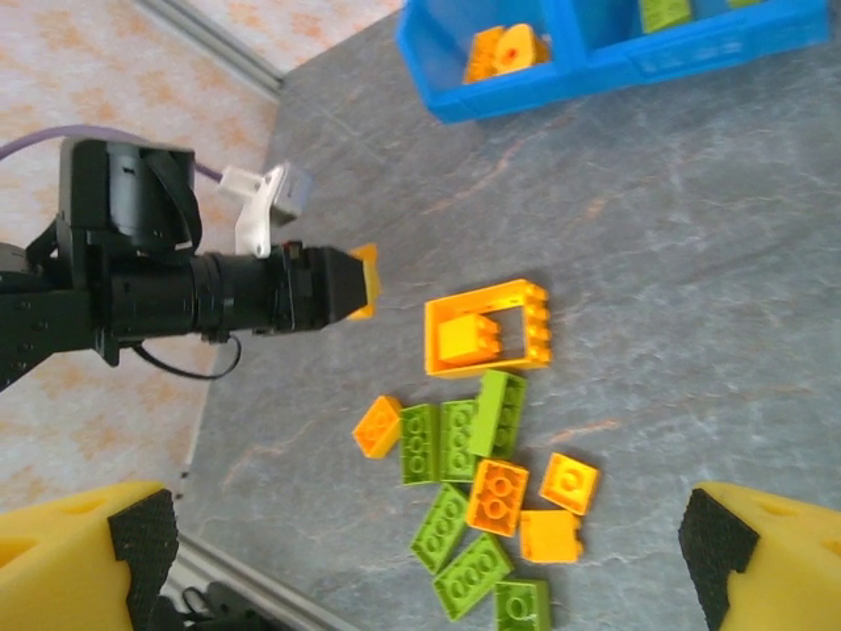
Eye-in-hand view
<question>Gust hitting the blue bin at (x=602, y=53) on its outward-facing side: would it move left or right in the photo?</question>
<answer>Left.</answer>
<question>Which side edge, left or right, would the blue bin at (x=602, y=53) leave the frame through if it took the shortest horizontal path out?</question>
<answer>Right.</answer>
